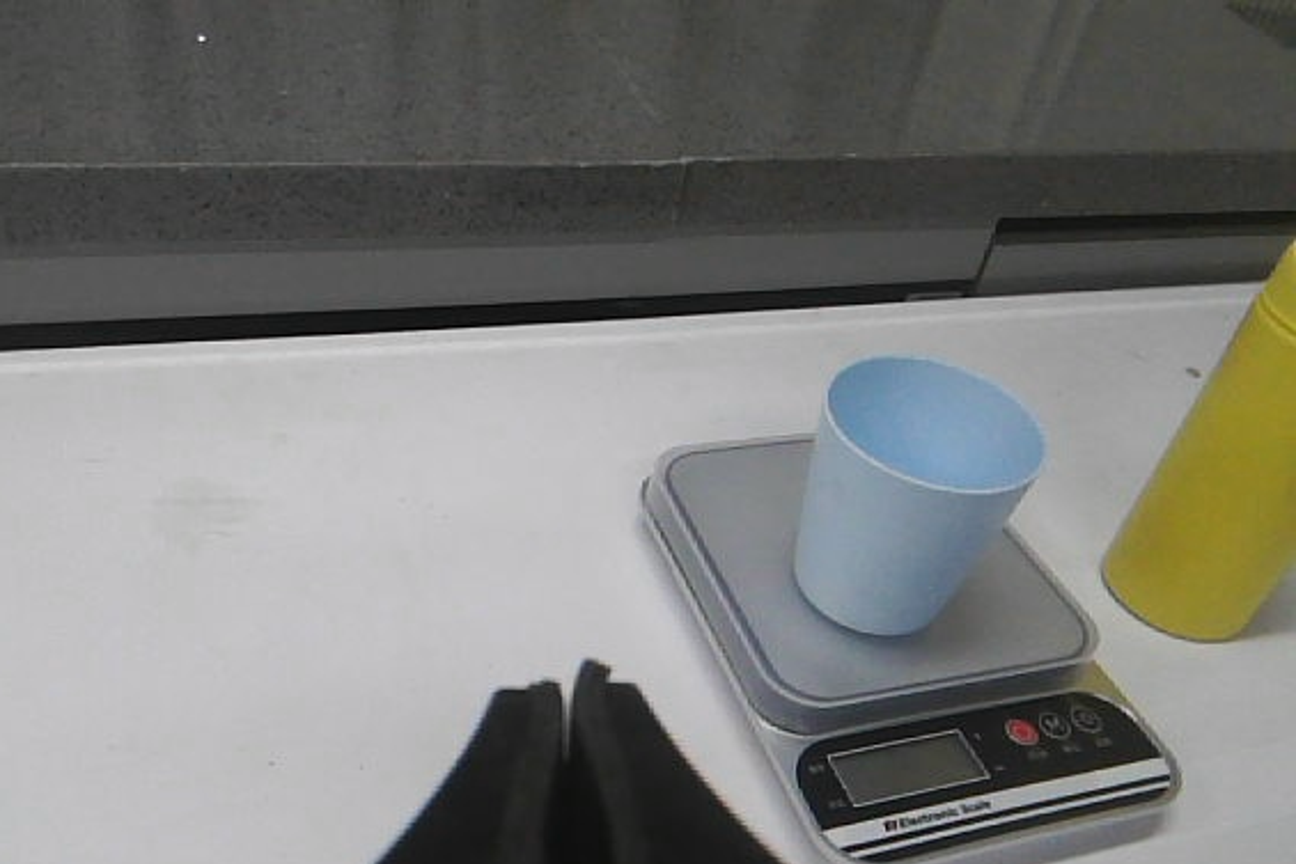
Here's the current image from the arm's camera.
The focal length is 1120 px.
The z-distance from the camera to the bottle is 18 in.
A string stretched from the cup at (925, 457) to the bottle at (1200, 551) would measure 5 in.
End to end, the cup at (925, 457) spans about 4 in.
